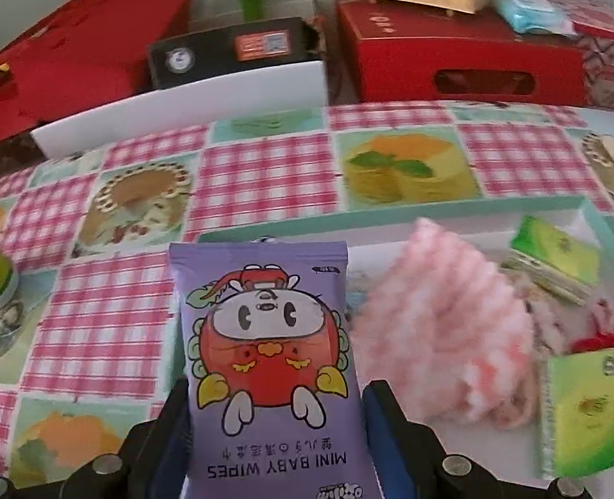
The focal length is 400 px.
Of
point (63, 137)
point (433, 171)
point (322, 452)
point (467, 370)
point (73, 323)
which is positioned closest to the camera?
point (322, 452)

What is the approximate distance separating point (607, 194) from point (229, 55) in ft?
1.36

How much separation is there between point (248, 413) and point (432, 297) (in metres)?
0.13

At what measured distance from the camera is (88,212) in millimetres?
350

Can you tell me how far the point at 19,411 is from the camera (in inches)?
8.64

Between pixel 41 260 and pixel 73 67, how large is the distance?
254mm

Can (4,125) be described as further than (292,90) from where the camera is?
Yes

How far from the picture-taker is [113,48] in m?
0.42

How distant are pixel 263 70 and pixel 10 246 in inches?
13.28

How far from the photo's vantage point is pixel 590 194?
288 mm

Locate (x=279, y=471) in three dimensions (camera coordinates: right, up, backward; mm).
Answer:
(-7, -58, -94)

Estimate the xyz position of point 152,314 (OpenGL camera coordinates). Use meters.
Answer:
(-0.108, -0.044, -0.264)

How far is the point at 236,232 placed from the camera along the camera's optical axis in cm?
26.3

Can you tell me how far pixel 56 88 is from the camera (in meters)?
0.42

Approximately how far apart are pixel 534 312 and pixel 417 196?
13.5 centimetres

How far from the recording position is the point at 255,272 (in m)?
0.12

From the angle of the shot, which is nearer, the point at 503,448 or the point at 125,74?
the point at 503,448

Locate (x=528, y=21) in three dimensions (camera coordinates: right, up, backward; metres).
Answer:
(0.304, 0.313, -0.419)

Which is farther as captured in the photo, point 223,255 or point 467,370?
point 467,370

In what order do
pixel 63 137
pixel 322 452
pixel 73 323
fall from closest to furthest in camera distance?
pixel 322 452, pixel 73 323, pixel 63 137

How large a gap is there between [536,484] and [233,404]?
17.3cm

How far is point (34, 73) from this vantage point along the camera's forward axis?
40.0 centimetres

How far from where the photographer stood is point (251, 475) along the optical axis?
93 millimetres
